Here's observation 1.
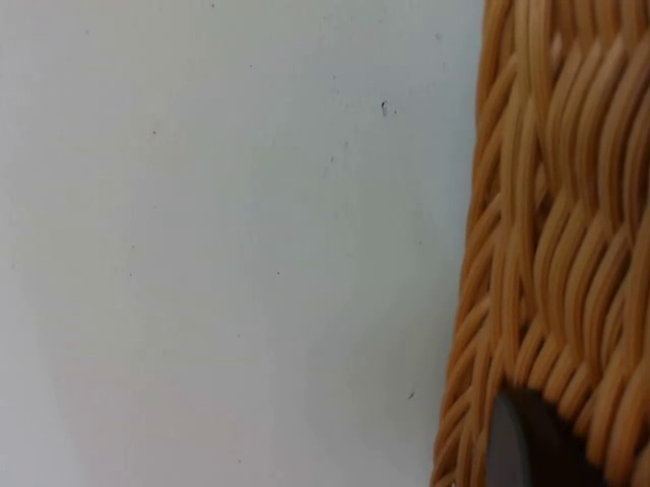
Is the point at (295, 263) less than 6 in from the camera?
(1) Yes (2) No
2
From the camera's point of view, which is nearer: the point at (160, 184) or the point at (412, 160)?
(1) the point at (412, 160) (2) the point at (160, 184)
2
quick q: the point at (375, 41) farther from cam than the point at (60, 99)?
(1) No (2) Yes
2
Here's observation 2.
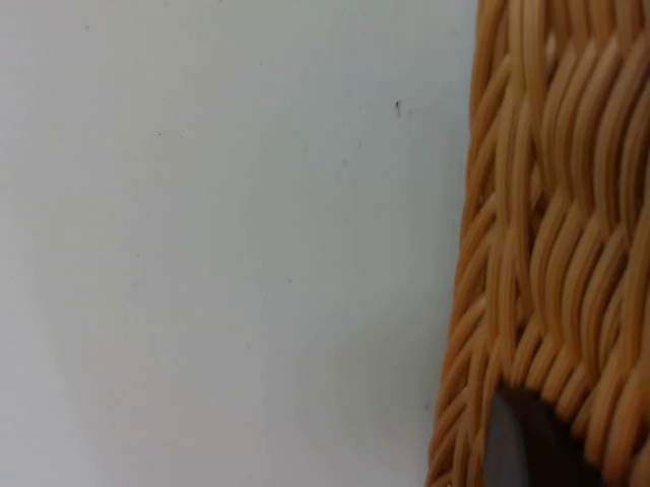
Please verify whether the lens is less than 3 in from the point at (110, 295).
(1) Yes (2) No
2
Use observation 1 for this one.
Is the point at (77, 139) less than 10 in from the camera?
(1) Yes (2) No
1
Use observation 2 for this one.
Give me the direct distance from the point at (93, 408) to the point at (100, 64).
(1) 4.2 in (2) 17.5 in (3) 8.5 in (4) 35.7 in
1
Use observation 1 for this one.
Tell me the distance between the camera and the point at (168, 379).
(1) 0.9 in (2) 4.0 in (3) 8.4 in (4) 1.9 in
3
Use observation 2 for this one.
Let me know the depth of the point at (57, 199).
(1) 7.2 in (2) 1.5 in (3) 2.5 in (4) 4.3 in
1
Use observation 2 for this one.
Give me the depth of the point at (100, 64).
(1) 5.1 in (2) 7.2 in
2
